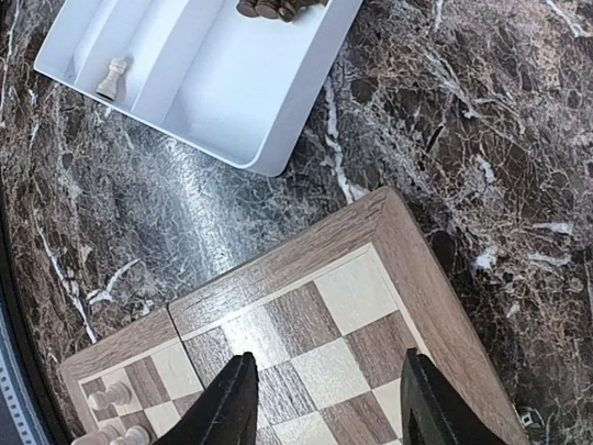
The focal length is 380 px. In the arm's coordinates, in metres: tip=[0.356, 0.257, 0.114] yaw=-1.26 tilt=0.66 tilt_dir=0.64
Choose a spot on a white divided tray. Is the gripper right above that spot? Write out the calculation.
White divided tray: pixel (226, 81)
Spot straight below the gripper: (370, 321)
Gap right in the picture ≈ -0.092 m
Gap up in the picture ≈ 0.139 m
Picture right, in the arm's axes = (cos(yaw), sin(yaw)) = (cos(-1.26), sin(-1.26)) = (0.306, -0.952)
Picture up, in the arm's axes = (-sin(yaw), cos(yaw)) = (0.952, 0.306)
Move = gap right × picture right + gap up × picture up = -0.092 × (0.306, -0.952) + 0.139 × (0.952, 0.306) = (0.104, 0.130) m
New position = tip + move = (0.356, 0.257) + (0.104, 0.130) = (0.460, 0.387) m
Distance to move = √(0.104² + 0.130²) = 0.166 m
Lined up (within 0.02 m)? 0.166 ≥ 0.02, so no
